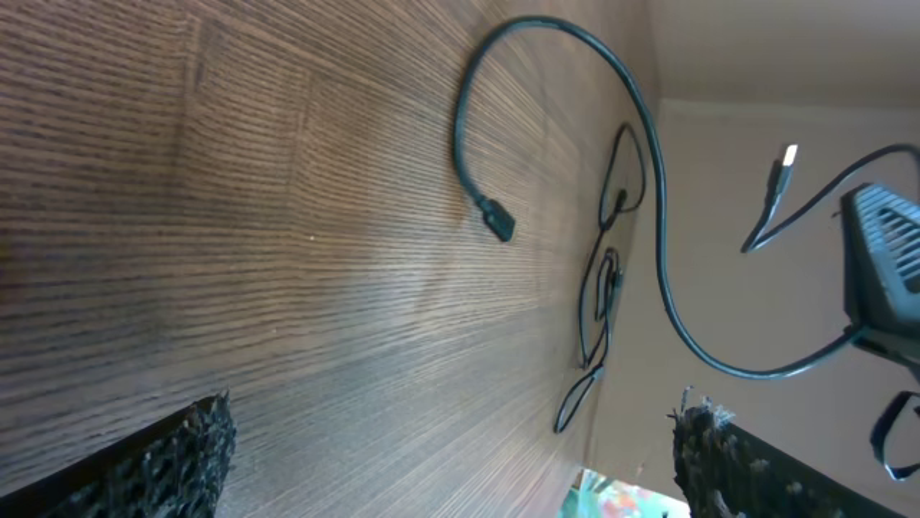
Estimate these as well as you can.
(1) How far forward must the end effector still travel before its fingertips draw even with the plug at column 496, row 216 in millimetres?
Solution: 196 mm
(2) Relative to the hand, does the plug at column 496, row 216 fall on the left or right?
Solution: Right
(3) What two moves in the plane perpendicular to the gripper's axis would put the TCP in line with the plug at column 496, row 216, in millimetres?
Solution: Right by 22 mm and down by 29 mm
